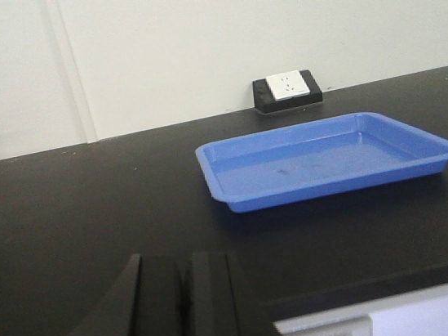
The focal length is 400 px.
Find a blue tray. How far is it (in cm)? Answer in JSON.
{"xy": [285, 165], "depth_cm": 64.9}
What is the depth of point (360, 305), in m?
0.384
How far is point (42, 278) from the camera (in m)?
0.478
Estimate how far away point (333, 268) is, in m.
0.393
